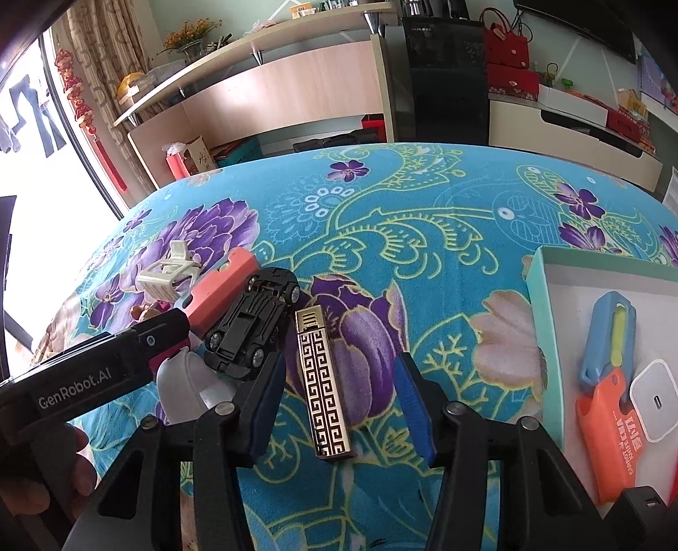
I want to know how far the spot at pixel 320,255 is from the camera. In centimeters, please. Return JSON.
Answer: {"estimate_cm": 18.9}
How far is the spot at pixel 283,132 from me, looking through this camera (centimeters)? Return JSON.
Answer: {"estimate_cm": 144.4}
Can you tell if the spot at pixel 201,160 is more than 260 centimetres away from the camera? Return JSON.
Answer: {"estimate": false}
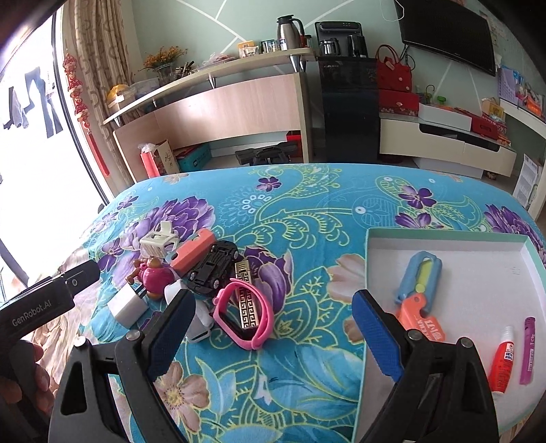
I want to know how far the spot at pixel 300,135 is from the camera. In centimeters, please. Return JSON.
Answer: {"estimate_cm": 130.3}
How far is the spot at pixel 245,401 from me, looking through this camera (centimeters)? Return JSON.
Answer: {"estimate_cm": 12.8}
Can you tell if the spot at pixel 267,152 is more than 130 centimetres away from the camera? Return JSON.
Answer: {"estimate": false}
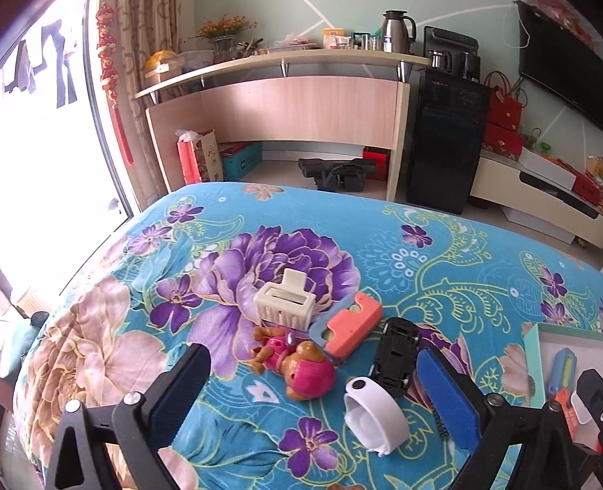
I want to know how far the spot at pixel 393,77 is from the camera. In centimeters, please. Return JSON.
Answer: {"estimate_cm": 114.6}
How far is the spot at pixel 274,128 from me, looking through this camera (centimeters)? Return JSON.
Answer: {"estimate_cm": 137.8}
Can you tell if the spot at pixel 190,172 is more than 56 centimetres away from the camera? Return JSON.
Answer: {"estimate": true}
